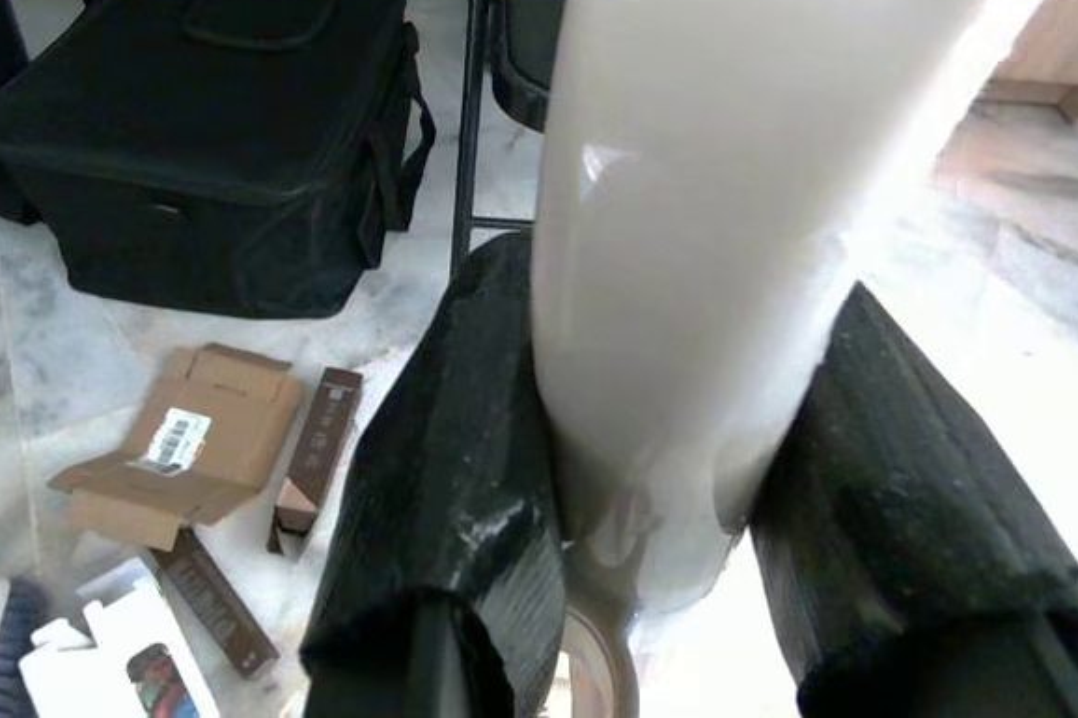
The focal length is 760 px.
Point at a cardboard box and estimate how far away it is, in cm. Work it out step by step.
Pixel: (198, 452)
Edges: (106, 536), (275, 362)
Size in pixels = √((275 − 106)² + (536 − 362)²) = 243 px
Physical size ≈ 24.4 cm
Depth = focal length × physical size / size in pixels = 760 × 24.4 / 243 = 76.3 cm
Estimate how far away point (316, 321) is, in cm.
92.2
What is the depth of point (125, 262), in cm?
84.8
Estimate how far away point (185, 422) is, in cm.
81.1
